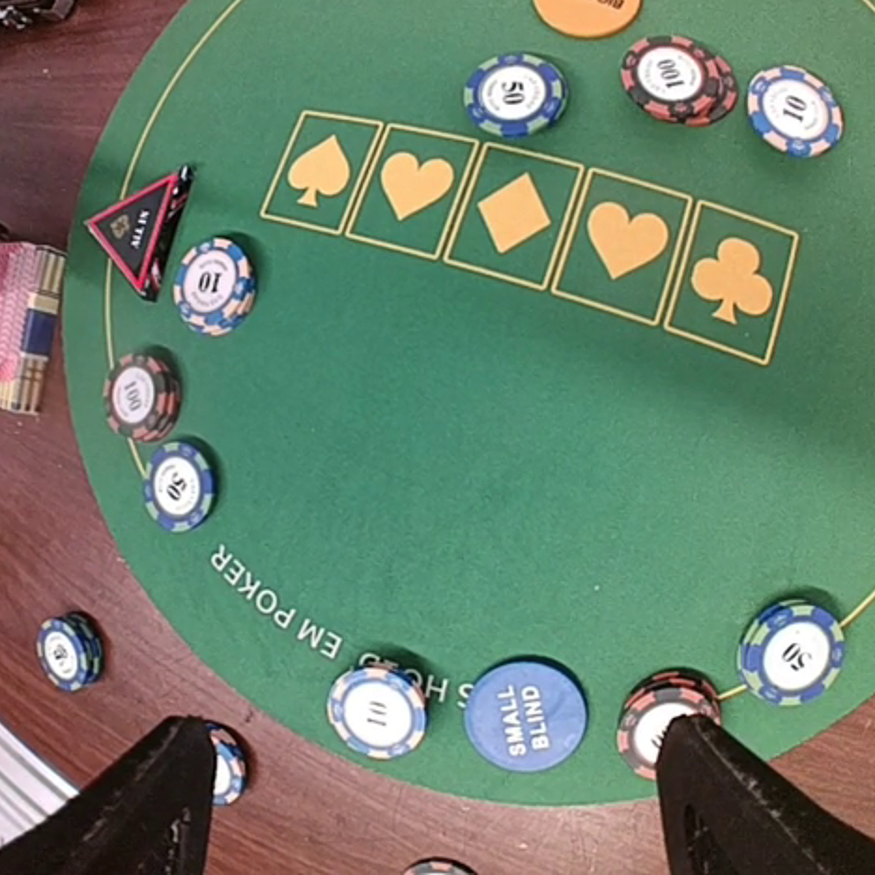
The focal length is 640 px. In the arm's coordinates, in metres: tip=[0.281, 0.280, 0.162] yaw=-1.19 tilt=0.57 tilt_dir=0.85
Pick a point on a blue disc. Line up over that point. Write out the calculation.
Blue disc: pixel (526, 707)
Where the gripper would land: (543, 596)
Offset right in the picture ≈ -0.006 m
Offset up in the picture ≈ -0.045 m
Picture right, in the arm's axes = (cos(yaw), sin(yaw)) = (cos(-1.19), sin(-1.19)) = (0.372, -0.928)
Picture up, in the arm's axes = (-sin(yaw), cos(yaw)) = (0.928, 0.372)
Move = offset right × picture right + offset up × picture up = -0.006 × (0.372, -0.928) + (-0.045) × (0.928, 0.372) = (-0.044, -0.011) m
Target = tip + move = (0.281, 0.280) + (-0.044, -0.011) = (0.237, 0.269) m
Distance to move = √((-0.044)² + (-0.011)²) = 0.045 m
Already lined up (within 0.02 m)? 0.045 ≥ 0.02, so no
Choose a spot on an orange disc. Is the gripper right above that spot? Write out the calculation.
Orange disc: pixel (593, 6)
Where the gripper would land: (543, 596)
Offset right in the picture ≈ 0.039 m
Offset up in the picture ≈ 0.249 m
Picture right, in the arm's axes = (cos(yaw), sin(yaw)) = (cos(-1.19), sin(-1.19)) = (0.372, -0.928)
Picture up, in the arm's axes = (-sin(yaw), cos(yaw)) = (0.928, 0.372)
Move = offset right × picture right + offset up × picture up = 0.039 × (0.372, -0.928) + 0.249 × (0.928, 0.372) = (0.246, 0.056) m
Target = tip + move = (0.281, 0.280) + (0.246, 0.056) = (0.527, 0.336) m
Distance to move = √(0.246² + 0.056²) = 0.252 m
Lined up (within 0.02 m)? 0.252 ≥ 0.02, so no
